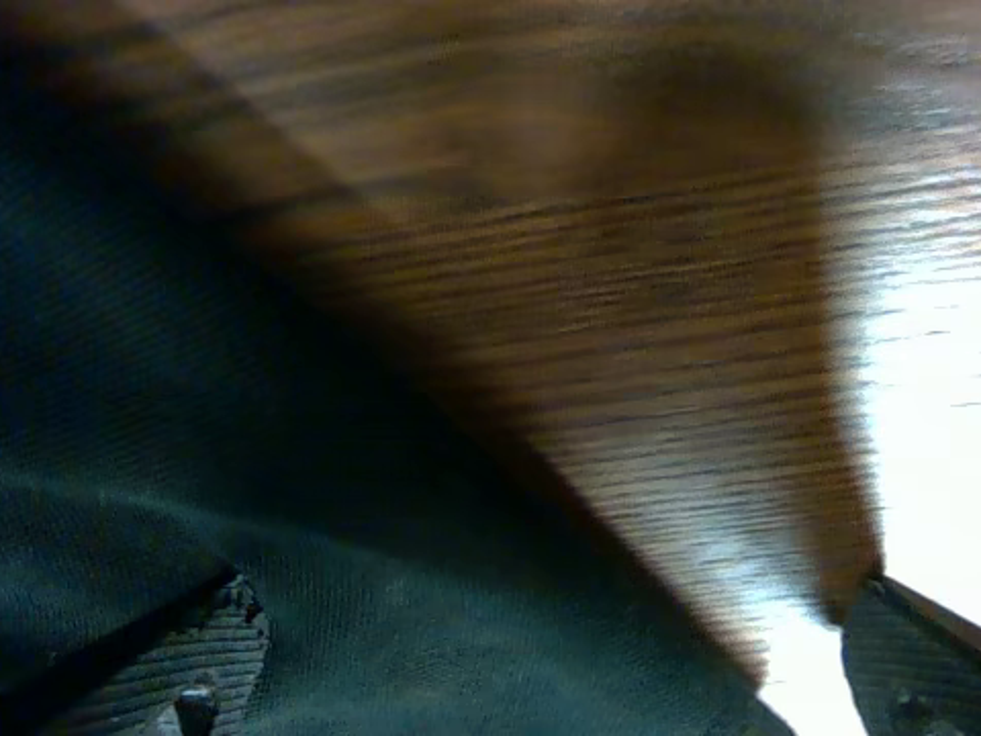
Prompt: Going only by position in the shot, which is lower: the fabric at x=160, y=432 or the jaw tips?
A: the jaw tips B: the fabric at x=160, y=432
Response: A

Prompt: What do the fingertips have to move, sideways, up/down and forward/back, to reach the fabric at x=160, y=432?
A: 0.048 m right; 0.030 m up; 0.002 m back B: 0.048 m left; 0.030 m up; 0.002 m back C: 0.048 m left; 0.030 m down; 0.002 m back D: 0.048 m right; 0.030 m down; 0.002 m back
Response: B

